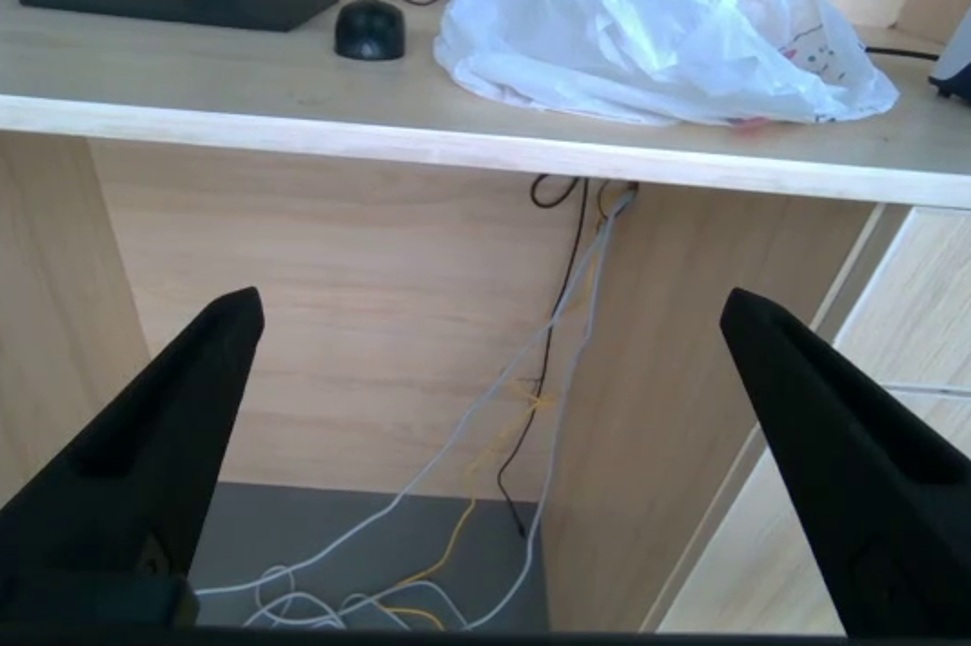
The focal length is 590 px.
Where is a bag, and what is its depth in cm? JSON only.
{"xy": [632, 57], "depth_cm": 28.8}
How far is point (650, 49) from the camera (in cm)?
28.2
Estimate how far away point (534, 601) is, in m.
1.061
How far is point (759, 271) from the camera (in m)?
0.457
